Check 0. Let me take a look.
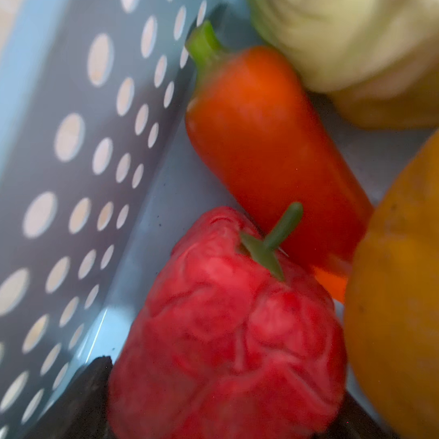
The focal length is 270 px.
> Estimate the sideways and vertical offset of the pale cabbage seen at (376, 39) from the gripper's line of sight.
Right 4.3 centimetres / up 9.4 centimetres
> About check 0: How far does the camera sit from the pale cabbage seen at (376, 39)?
~6.4 centimetres
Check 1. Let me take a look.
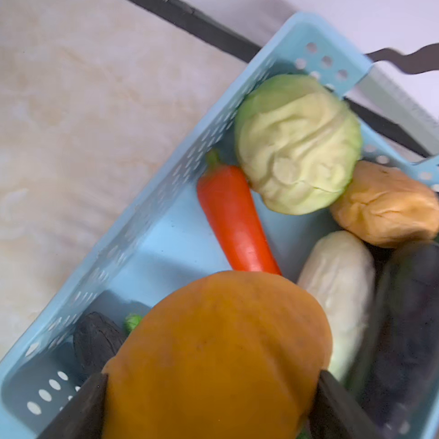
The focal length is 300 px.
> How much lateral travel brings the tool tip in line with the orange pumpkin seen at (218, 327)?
Right 0.4 centimetres
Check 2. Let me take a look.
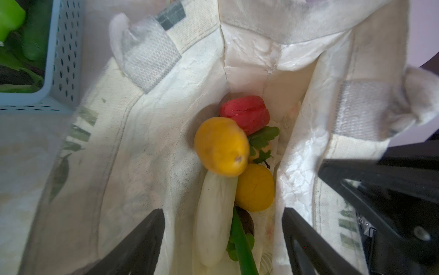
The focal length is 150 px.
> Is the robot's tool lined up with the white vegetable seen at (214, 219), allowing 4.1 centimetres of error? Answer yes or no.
No
